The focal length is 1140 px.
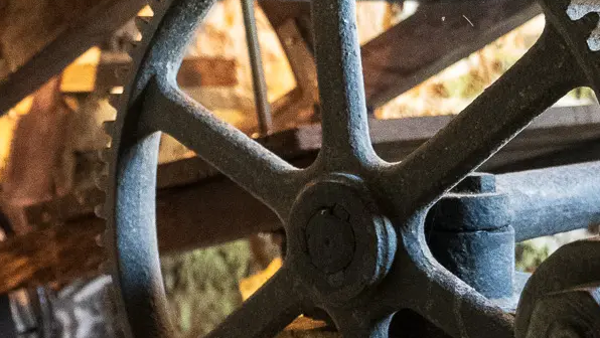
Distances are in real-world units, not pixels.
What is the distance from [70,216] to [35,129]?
73.3 inches

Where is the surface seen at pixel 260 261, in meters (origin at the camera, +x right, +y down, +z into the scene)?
(-0.15, 0.35, 4.41)

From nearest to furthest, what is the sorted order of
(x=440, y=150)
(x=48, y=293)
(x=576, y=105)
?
(x=440, y=150) → (x=576, y=105) → (x=48, y=293)

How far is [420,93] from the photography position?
3862 mm

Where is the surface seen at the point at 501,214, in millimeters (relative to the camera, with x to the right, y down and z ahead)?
(209, 47, 1179)

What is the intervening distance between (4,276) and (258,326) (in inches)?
48.7

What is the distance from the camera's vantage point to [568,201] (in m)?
1.43

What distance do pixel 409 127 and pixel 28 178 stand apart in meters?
2.48

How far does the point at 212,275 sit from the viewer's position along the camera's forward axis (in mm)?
4413

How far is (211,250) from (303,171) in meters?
3.23

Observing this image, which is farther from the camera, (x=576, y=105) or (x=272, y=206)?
(x=576, y=105)

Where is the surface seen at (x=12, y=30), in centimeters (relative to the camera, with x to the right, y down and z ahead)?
(-55, -27, 219)

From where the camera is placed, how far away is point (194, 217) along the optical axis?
211 cm

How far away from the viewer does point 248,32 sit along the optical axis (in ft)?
6.30

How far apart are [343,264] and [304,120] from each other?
6.79ft

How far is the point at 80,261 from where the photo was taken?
7.41ft

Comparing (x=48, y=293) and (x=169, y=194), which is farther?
(x=48, y=293)

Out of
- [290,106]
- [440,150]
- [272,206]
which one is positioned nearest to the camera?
[440,150]

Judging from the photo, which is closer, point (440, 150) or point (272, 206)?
point (440, 150)

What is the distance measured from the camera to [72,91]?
4027mm

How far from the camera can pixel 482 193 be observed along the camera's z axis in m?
1.19

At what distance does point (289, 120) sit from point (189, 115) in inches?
75.0

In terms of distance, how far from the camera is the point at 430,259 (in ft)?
3.67
